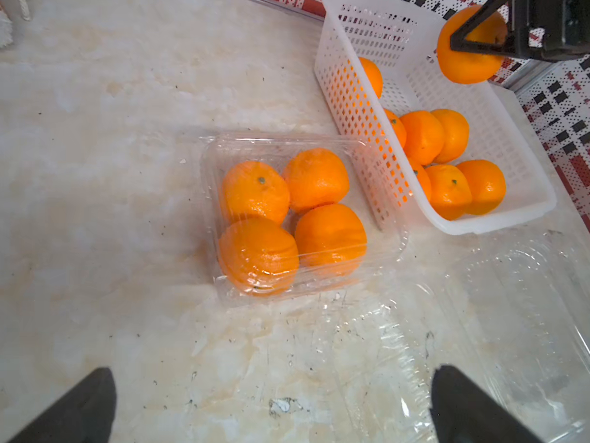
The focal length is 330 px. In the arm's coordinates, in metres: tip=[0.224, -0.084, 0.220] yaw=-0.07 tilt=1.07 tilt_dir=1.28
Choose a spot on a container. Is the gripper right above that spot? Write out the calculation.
Container: pixel (230, 150)
Spot straight below the gripper: (177, 406)
Offset right in the picture ≈ 0.026 m
Offset up in the picture ≈ 0.247 m
Picture right, in the arm's axes = (cos(yaw), sin(yaw)) = (cos(-0.07), sin(-0.07)) = (0.998, -0.070)
Picture up, in the arm's axes = (-sin(yaw), cos(yaw)) = (0.070, 0.998)
Move = offset right × picture right + offset up × picture up = 0.026 × (0.998, -0.070) + 0.247 × (0.070, 0.998) = (0.043, 0.245) m
Goal = tip + move = (0.224, -0.084) + (0.043, 0.245) = (0.267, 0.161) m
Distance to move = √(0.043² + 0.245²) = 0.249 m
Lined up (within 0.02 m)? 0.249 ≥ 0.02, so no
